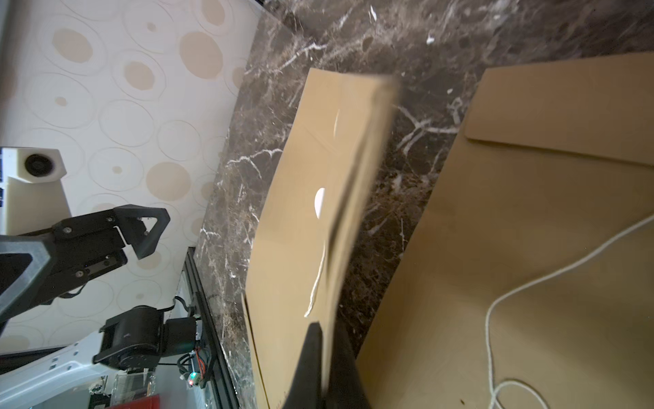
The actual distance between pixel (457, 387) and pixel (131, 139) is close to 763 mm.
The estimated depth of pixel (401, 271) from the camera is 175 mm.
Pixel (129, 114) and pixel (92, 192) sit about 200 mm from each other.
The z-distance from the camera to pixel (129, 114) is 562 mm.
